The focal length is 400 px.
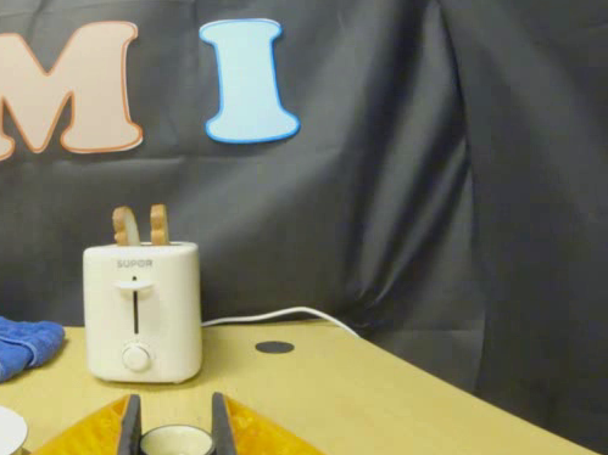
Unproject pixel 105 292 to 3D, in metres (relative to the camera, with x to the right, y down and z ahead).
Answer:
(-0.207, 0.080, 0.371)

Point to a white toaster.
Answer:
(140, 309)

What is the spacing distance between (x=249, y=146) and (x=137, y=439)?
0.654 meters

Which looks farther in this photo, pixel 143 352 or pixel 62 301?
pixel 62 301

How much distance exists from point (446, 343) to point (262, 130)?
1.869 ft

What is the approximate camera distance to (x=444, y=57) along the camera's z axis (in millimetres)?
709

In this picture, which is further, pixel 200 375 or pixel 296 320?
pixel 296 320

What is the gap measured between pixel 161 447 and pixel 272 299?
598mm

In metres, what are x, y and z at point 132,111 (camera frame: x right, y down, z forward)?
(-0.305, -0.252, 0.649)

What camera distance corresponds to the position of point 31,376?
35.0 centimetres

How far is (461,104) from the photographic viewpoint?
701 millimetres

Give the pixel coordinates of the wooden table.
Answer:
(435, 451)

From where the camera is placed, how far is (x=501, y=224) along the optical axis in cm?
63.7

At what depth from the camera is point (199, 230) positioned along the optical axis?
678mm

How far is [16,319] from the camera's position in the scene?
0.585 m

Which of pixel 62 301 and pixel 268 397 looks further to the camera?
pixel 62 301

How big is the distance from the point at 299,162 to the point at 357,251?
20.7 cm

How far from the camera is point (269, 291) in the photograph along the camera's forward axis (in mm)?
698

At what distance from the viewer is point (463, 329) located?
688mm
